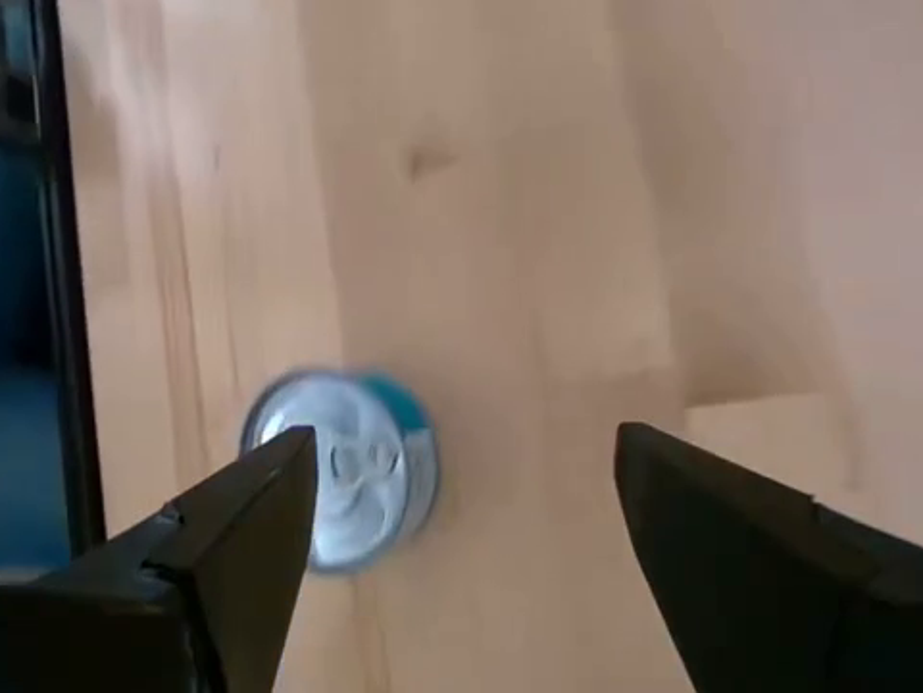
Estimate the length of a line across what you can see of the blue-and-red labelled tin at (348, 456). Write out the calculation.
Actual size ≈ 8.2 cm
Endpoints: (299, 372), (399, 543)
Apparent size = sqrt((399 - 299)^2 + (543 - 372)^2) = 198 px
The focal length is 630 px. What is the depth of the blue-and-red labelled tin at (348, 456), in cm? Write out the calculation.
Distance = focal length * actual size / apparent size = 630 * 8.2 / 198 = 26.1 cm
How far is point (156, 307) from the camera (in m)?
0.36
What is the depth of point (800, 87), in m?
0.21
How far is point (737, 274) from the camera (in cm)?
21.7
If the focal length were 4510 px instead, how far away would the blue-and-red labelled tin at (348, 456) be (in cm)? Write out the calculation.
Distance = focal length * actual size / apparent size = 4510 * 8.2 / 198 = 186.8 cm
